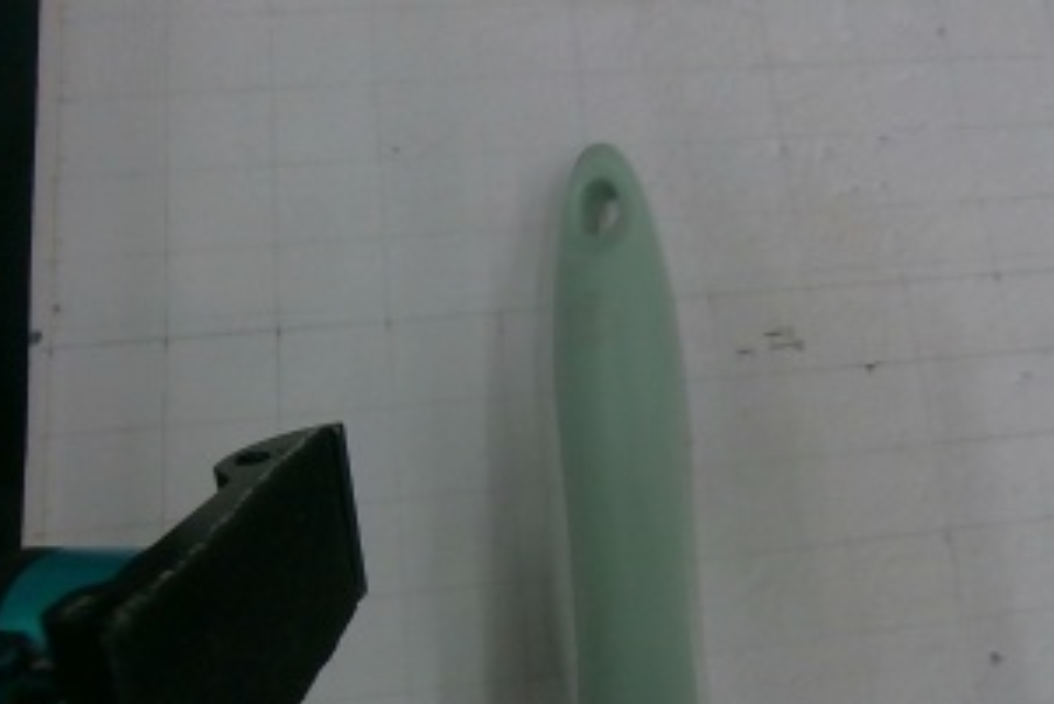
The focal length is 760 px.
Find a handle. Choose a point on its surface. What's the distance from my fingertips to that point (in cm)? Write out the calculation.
Where the fingertips would meet: at (697, 477), depth ≈ 11.2 cm
Handle: at (628, 474), depth ≈ 14.2 cm
Forward = object depth − fingertip depth = 14.2 − 11.2 = 3.0 cm
Right of the fingertips ≈ -1.0 cm
Down from the fingertips ≈ 0.2 cm
Distance = √(forward² + right² + down²) = √(3.0² + (-1.0)² + 0.2²) = 3.2 cm
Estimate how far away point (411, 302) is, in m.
0.170
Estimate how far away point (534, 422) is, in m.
0.167
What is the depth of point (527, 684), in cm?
15.6
